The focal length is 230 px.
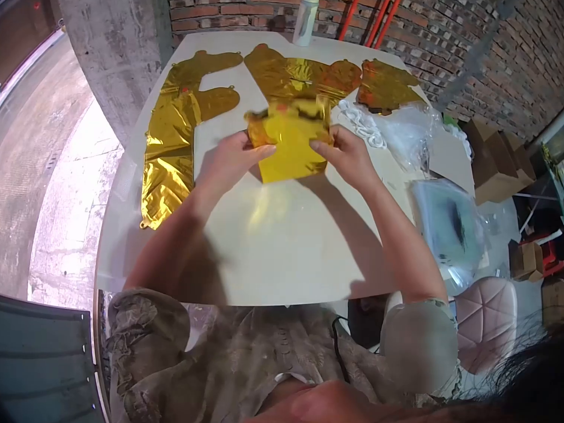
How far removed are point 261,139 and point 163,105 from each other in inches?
14.50

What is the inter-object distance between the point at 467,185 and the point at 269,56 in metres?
0.766

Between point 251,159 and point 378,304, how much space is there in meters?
0.953

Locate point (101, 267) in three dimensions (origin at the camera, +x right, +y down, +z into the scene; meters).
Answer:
(-0.394, 0.127, 0.376)

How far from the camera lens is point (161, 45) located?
27.33 inches

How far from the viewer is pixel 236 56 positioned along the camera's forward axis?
641 mm

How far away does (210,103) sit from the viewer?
0.529 metres

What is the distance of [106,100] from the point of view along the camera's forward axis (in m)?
0.872

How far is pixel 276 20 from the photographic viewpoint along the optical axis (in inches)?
29.63

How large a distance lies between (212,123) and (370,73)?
1.981ft

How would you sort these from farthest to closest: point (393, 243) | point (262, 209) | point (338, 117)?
1. point (338, 117)
2. point (262, 209)
3. point (393, 243)

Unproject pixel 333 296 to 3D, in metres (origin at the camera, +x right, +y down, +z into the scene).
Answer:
(0.094, 0.159, 0.399)

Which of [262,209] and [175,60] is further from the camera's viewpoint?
[175,60]

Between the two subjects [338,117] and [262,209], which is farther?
[338,117]

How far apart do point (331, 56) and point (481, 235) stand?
0.791 meters

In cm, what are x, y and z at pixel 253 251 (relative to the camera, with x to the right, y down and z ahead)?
(-5.2, 7.2, 40.9)

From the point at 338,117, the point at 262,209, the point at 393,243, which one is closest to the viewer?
the point at 393,243

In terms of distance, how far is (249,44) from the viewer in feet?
2.199

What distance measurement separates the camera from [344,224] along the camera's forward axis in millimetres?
982

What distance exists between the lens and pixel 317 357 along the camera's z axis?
28.7 cm

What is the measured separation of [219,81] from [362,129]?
1.404ft

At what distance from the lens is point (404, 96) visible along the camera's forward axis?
2.165ft
